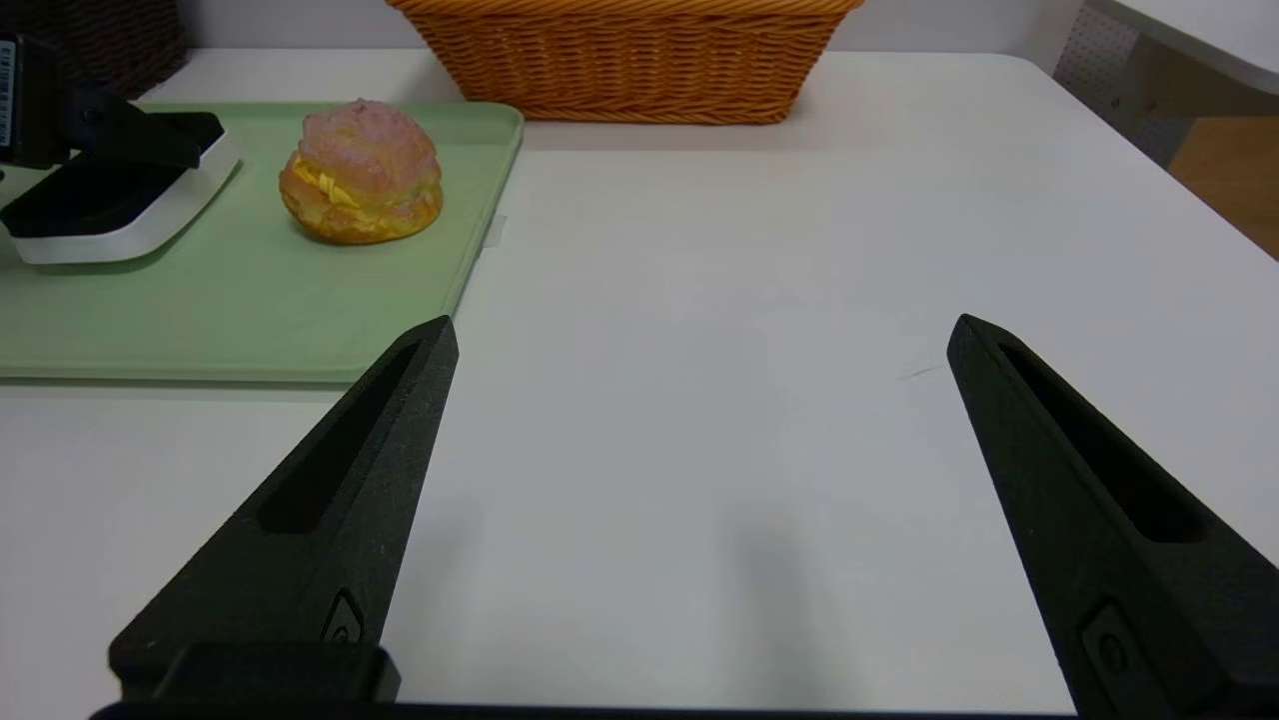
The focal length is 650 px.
In the camera's frame, what displacement brings the round bun at (362, 193) to where the green tray at (246, 306) is? Give left/right, up/down and forward/back.
A. left: 1.8 in, then down: 2.2 in, then back: 0.7 in B. left: 1.8 in, then up: 2.2 in, then back: 0.7 in C. right: 1.8 in, then down: 2.2 in, then back: 0.7 in D. right: 1.8 in, then up: 2.2 in, then back: 0.7 in
A
Is the round bun narrow enough to fit between fingers with a 2 in opening?
A. Yes B. No
B
